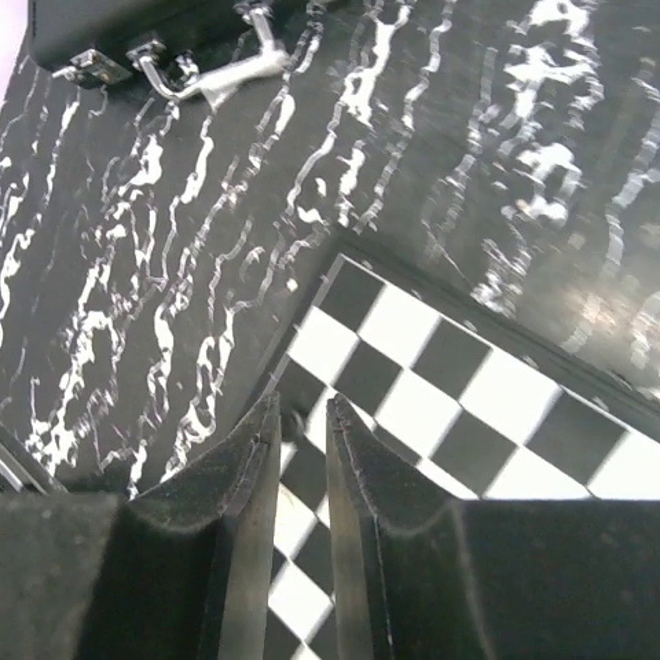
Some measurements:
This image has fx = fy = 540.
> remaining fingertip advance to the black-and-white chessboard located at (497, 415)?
0.068m
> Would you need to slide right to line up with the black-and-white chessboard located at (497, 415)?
yes
